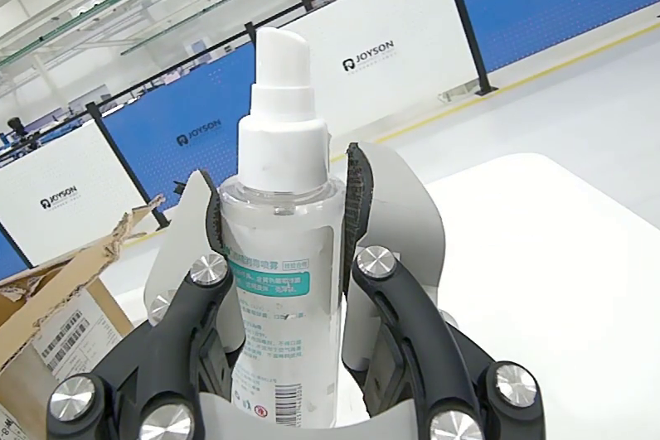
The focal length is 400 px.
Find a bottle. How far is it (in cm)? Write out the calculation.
Location: (280, 209)
Edge pixels: (223, 225), (341, 229)
Span in the image = sqrt((341 - 223)^2 + (229 - 225)^2) = 118 px
Actual span: about 3.2 cm
Distance = focal length * actual span / span in the image = 400 * 3.2 / 118 = 10.8 cm
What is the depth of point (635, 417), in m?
0.205
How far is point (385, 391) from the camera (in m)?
0.082
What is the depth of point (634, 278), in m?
0.286
